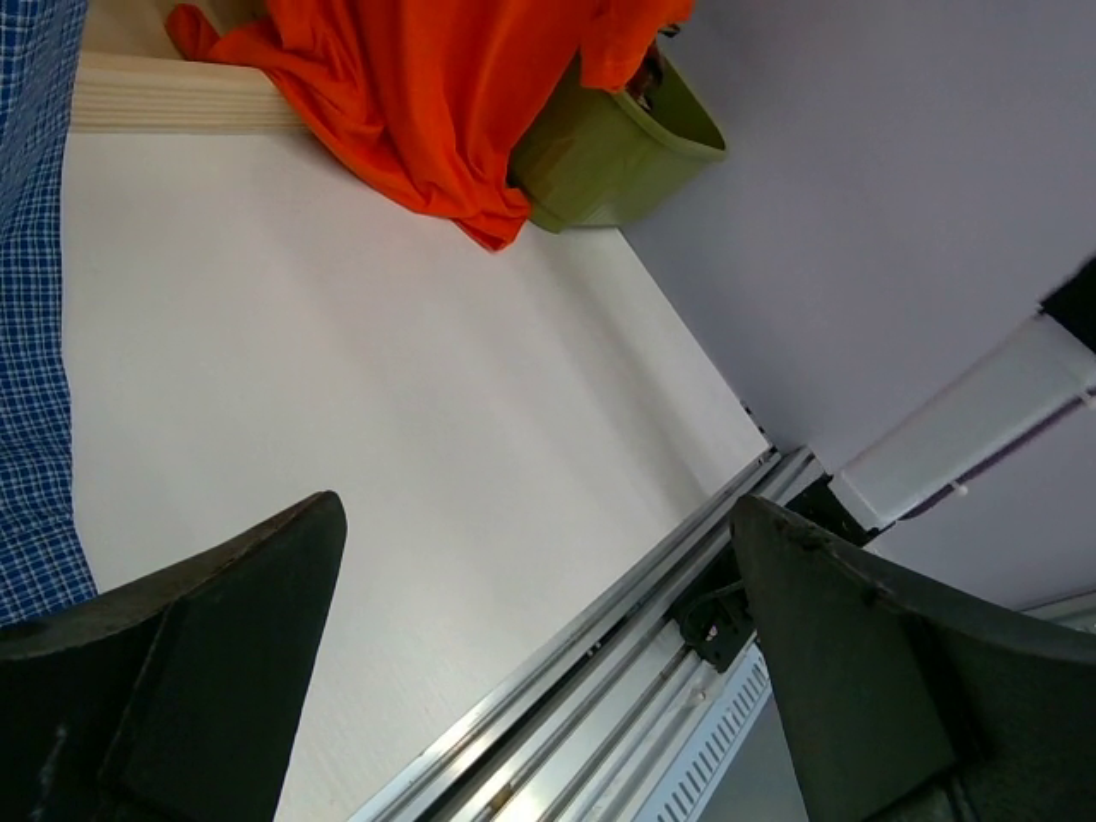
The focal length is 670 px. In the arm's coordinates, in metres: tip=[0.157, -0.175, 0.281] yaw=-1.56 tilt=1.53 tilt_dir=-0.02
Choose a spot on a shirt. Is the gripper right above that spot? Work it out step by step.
Shirt: pixel (31, 343)
Going straight down, the gripper lands at: (214, 726)
Offset right in the picture: about -0.145 m
Offset up in the picture: about 0.157 m
Picture right, in the arm's axes = (cos(yaw), sin(yaw)) = (cos(-1.56), sin(-1.56)) = (0.011, -1.000)
Picture up, in the arm's axes = (-sin(yaw), cos(yaw)) = (1.000, 0.011)
Move = offset right * picture right + offset up * picture up = -0.145 * (0.011, -1.000) + 0.157 * (1.000, 0.011) = (0.155, 0.147) m
Goal = tip + move = (0.157, -0.175) + (0.155, 0.147) = (0.312, -0.028) m
Distance to move = sqrt(0.155^2 + 0.147^2) = 0.214 m
Lined up (within 0.02 m)? 0.214 >= 0.02, so no
